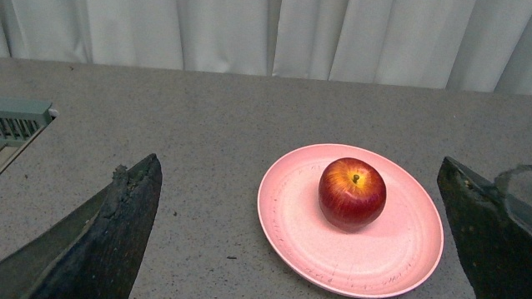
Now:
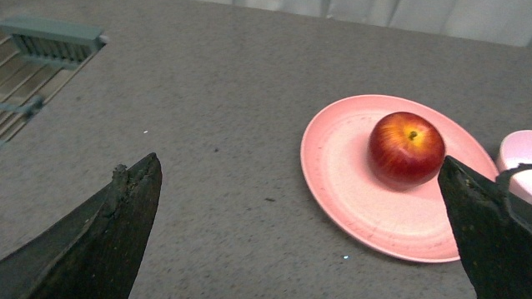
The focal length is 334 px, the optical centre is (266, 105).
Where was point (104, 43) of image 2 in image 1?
[54, 117]
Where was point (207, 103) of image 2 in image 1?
[163, 168]
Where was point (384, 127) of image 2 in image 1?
[330, 174]
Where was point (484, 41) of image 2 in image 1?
[411, 86]
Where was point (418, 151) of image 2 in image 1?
[361, 193]
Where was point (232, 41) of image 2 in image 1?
[184, 104]
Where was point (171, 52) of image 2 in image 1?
[124, 120]
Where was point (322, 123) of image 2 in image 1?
[275, 176]
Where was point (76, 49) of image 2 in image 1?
[22, 124]
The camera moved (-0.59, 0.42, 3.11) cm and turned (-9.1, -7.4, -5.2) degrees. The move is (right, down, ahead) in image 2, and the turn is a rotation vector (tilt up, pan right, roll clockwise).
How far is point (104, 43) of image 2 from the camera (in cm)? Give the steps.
Same point in image 1: (54, 117)
Lens distortion: small
Corrected for the turn = (54, 117) rotated by (9.1, 7.4, 5.2) degrees = (110, 48)
Disparity in x = 110 - 104 = 6 px, too small to triangulate
Estimated depth ≈ 60.7 cm
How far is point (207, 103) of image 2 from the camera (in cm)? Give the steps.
Same point in image 1: (163, 168)
Lens distortion: small
Corrected for the turn = (163, 168) rotated by (9.1, 7.4, 5.2) degrees = (207, 106)
Disparity in y = 106 - 103 = 3 px, too small to triangulate
Estimated depth ≈ 47.9 cm
